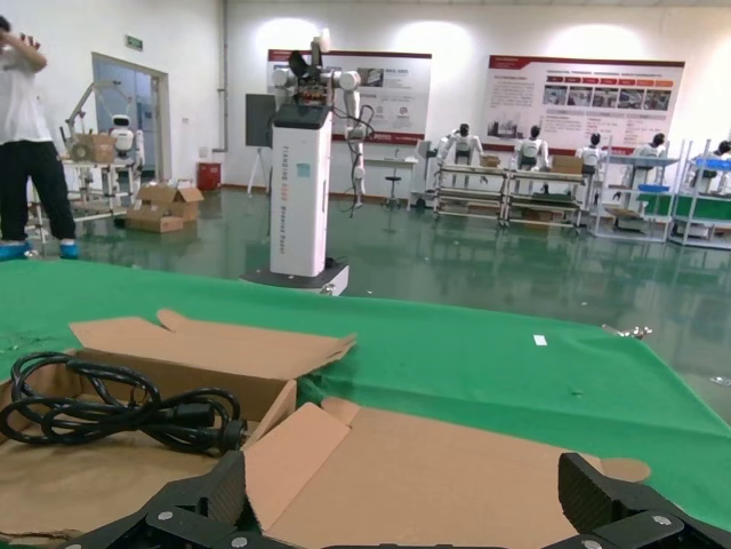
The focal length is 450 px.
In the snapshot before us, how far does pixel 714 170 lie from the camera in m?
5.001

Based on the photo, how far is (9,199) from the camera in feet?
10.008

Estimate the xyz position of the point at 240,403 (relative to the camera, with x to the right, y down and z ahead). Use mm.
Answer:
(-129, 127, 451)

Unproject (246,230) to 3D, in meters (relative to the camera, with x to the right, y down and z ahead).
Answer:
(-1.335, -0.513, 4.909)

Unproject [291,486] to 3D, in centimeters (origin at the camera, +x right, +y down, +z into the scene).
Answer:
(-5.7, 15.8, 33.6)

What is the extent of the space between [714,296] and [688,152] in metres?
2.582

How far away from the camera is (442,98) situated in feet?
20.485

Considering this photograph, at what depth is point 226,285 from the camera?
859 millimetres

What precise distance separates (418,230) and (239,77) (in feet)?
12.430

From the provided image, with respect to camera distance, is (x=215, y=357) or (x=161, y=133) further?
(x=161, y=133)

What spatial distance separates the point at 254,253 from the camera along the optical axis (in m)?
4.125

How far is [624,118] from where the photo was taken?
5.903m

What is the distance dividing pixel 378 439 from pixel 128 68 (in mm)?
6583

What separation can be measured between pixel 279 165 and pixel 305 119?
0.291 metres

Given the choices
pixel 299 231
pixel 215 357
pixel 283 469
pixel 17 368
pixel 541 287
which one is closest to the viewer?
pixel 283 469

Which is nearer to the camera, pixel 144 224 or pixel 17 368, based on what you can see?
pixel 17 368

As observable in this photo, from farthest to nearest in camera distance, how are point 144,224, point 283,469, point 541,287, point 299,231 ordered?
point 144,224 > point 541,287 > point 299,231 > point 283,469

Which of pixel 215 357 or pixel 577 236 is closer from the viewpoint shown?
pixel 215 357

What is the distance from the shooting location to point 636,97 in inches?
228.68

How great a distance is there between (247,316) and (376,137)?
6151 millimetres

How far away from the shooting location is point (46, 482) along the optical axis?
36.0 cm

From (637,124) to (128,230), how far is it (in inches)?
251.27

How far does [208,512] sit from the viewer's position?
12.1 centimetres
